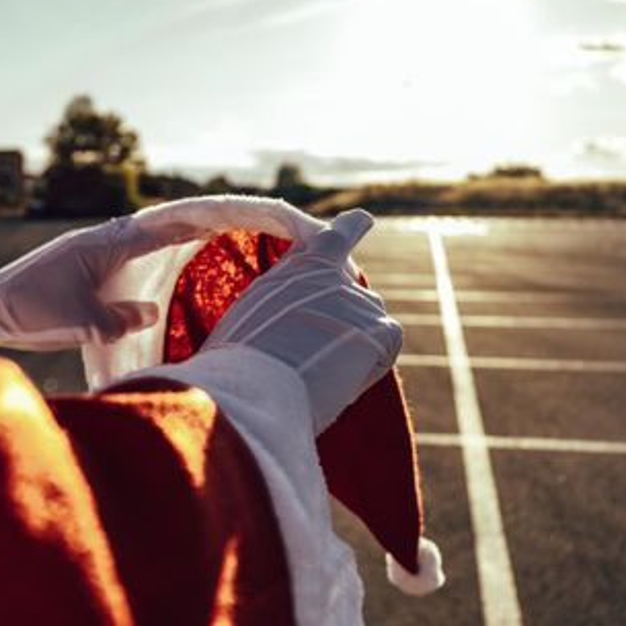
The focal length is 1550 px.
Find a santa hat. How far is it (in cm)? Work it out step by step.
Location: (202, 304)
Edges: (140, 214), (440, 583)
Apparent size = √((440 - 140)² + (583 - 214)²) = 476 px
True size ≈ 35.7 cm
Distance = focal length · true size / apparent size = 1550 · 35.7 / 476 = 116.3 cm
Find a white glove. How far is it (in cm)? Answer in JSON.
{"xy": [31, 292], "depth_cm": 113.0}
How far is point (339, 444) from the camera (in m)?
1.152
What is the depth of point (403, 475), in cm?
115.8
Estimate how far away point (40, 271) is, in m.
1.133
